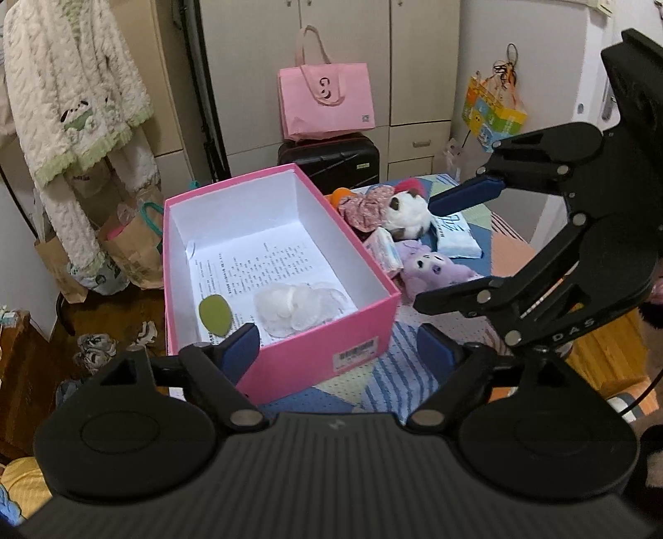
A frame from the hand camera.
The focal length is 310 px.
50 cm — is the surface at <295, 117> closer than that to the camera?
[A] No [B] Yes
[A] No

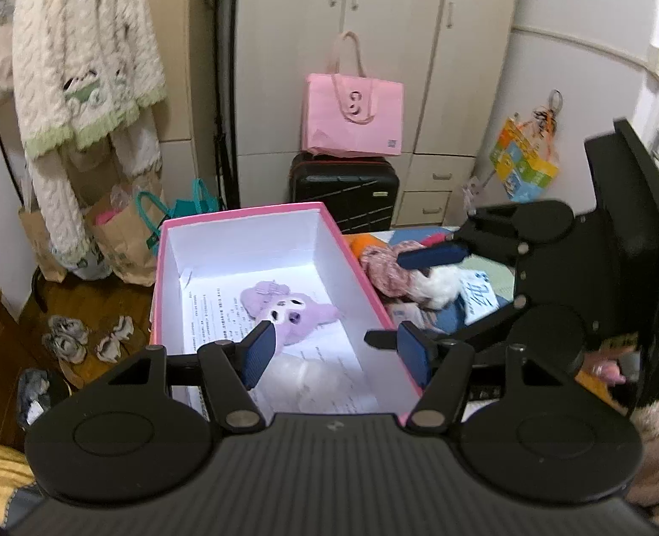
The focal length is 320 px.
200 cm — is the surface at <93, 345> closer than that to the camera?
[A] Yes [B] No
[A] Yes

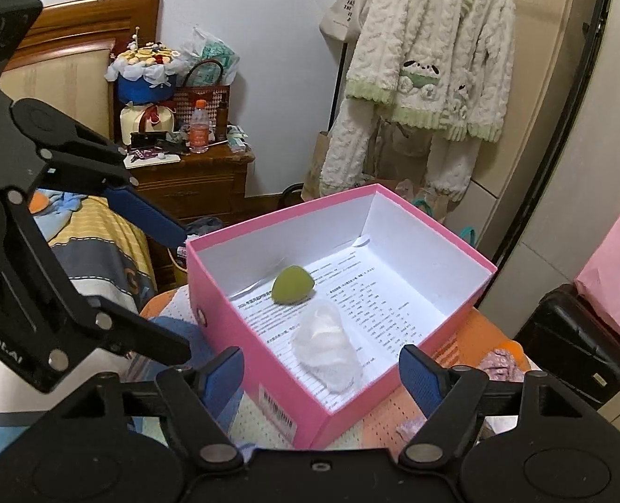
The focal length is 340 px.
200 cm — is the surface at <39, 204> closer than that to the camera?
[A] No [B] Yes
[B] Yes

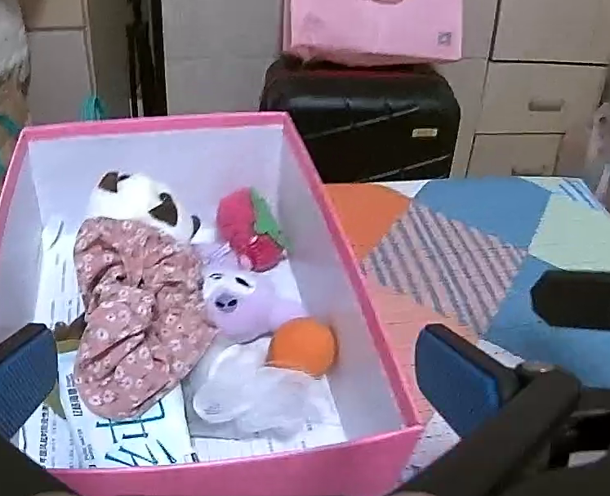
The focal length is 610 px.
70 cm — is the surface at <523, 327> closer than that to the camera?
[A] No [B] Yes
[B] Yes

